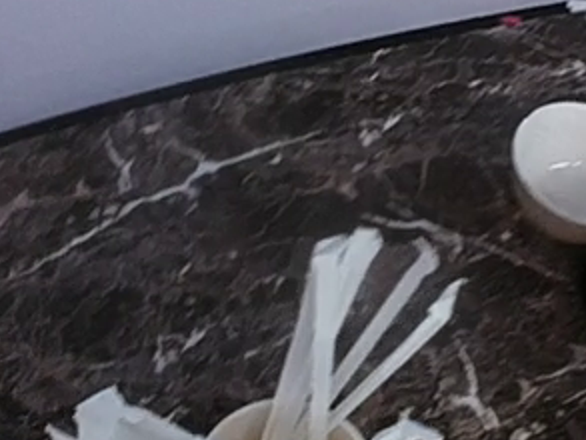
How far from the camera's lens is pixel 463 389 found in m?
0.450

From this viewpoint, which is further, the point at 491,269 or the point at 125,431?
the point at 491,269

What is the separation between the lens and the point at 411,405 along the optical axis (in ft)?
1.463

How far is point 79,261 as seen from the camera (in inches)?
20.04

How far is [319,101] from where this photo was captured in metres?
0.594

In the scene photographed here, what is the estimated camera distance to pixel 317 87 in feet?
1.981

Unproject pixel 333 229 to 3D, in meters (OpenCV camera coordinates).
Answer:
(0.030, 0.007, 0.522)

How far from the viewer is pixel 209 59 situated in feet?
2.028

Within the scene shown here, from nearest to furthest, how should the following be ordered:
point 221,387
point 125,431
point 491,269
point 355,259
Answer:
point 125,431, point 355,259, point 221,387, point 491,269

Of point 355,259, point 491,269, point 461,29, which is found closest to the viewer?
point 355,259

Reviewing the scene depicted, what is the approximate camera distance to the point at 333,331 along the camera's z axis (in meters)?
0.286

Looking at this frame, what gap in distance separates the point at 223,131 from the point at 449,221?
203 millimetres

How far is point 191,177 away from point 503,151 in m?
0.262

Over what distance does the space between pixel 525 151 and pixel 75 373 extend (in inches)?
14.47

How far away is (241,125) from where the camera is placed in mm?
580

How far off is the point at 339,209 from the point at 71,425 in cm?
25.7

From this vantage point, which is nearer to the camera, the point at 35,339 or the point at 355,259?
the point at 355,259

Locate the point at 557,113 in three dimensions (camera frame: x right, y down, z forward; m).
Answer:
(0.207, -0.083, 0.507)

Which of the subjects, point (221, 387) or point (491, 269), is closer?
point (221, 387)

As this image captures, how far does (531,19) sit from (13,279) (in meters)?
0.550

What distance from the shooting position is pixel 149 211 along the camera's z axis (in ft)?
1.754

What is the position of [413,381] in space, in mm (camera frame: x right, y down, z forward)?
(81, 110, 455)

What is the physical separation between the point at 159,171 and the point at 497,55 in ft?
1.106
